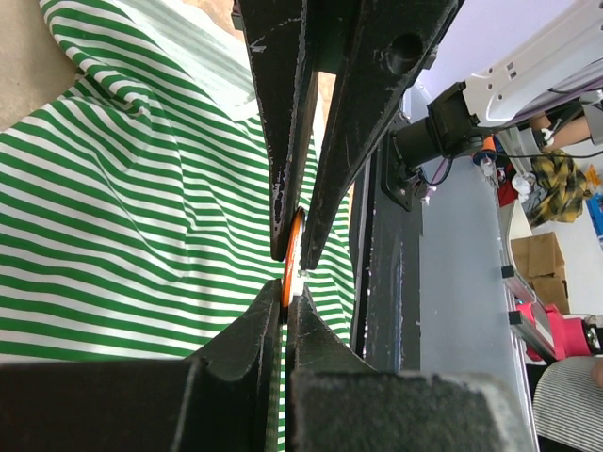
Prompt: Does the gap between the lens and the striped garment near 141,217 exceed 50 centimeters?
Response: No

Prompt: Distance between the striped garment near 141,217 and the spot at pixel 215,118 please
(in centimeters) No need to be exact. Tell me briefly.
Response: Straight-line distance, the striped garment near 141,217 to the spot at pixel 215,118: 9 centimeters.

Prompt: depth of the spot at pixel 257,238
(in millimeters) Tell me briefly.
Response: From where the picture was taken, the spot at pixel 257,238 is about 306 millimeters away.

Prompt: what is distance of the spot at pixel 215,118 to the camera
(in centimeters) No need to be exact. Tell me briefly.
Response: The spot at pixel 215,118 has a depth from the camera of 26 centimeters.

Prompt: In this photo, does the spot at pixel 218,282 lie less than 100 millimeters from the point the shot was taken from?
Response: No

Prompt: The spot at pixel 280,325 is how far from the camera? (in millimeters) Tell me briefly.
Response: The spot at pixel 280,325 appears at a camera distance of 114 millimeters.

